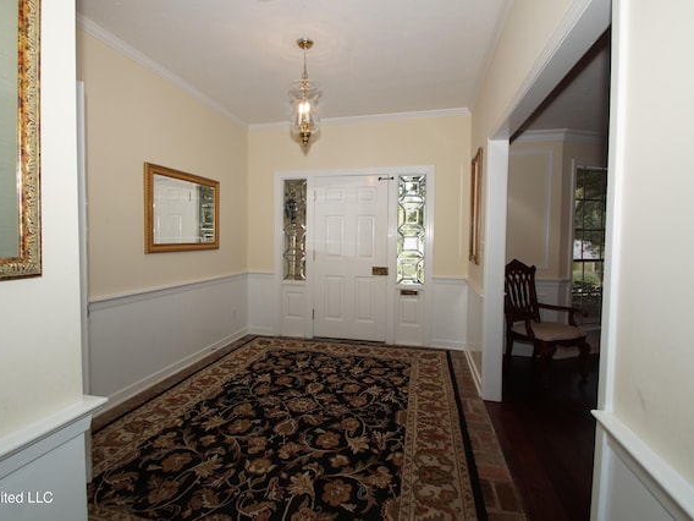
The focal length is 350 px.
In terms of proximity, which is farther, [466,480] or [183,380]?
[183,380]

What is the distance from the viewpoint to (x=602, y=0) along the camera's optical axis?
1215 mm

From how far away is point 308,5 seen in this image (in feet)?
7.70

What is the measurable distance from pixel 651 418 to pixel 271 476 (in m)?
1.78

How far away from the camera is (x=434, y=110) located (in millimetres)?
4216

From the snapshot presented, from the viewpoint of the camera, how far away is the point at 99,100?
261 cm

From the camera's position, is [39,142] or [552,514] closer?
[39,142]

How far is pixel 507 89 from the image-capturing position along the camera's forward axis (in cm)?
240

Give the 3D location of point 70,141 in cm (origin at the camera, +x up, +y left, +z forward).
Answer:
(35, 80, 100)

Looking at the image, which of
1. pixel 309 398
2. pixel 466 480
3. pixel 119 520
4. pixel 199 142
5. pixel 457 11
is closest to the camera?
pixel 119 520

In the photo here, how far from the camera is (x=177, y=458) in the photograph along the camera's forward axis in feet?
6.87

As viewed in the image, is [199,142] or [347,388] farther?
[199,142]

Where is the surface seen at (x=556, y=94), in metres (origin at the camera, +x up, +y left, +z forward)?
(1.59, -2.01, 3.43)

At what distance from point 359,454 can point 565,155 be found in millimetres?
4150

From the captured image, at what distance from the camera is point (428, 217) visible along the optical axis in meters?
4.34

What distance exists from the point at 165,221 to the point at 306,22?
6.91ft

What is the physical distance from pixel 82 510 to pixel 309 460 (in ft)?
4.14

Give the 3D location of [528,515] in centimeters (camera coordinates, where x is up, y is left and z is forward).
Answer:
(-125, -89, 175)

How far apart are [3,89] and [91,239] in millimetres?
2049

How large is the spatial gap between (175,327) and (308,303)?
1.74 meters

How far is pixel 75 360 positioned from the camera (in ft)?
3.37

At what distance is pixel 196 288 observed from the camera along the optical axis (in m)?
3.74

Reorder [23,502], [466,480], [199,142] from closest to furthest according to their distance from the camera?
[23,502]
[466,480]
[199,142]
